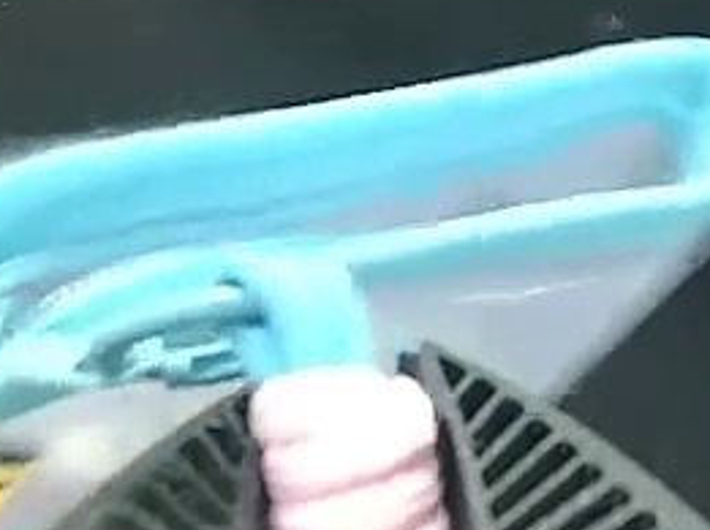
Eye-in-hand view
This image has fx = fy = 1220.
Find the distance between the surface at 319,436 and the camera. [centimetres] Roughly is fine.
12
What is the depth value of the surface at 665,409 (centimetres)? Roughly is fine.
39
Depth of the surface at 474,33 from the viewer (centimetres)? Roughly is fine.
47
For the log: distance between the surface at 115,99 and the surface at 665,409 (centimetres)? Roughly is fine.
21
How far off is the surface at 61,63 from whoever took this picture (centimetres)? Roughly is fine.
44
Which one is less deep in the scene, the surface at 28,12 or the surface at 705,479?
surface at 705,479
Find out if the surface at 115,99 is farther than 80 centimetres from the camera
Return a boolean.
False
Work out how far the surface at 28,12 is from the surface at 61,63. [centimetres] Roughly is fine.
3
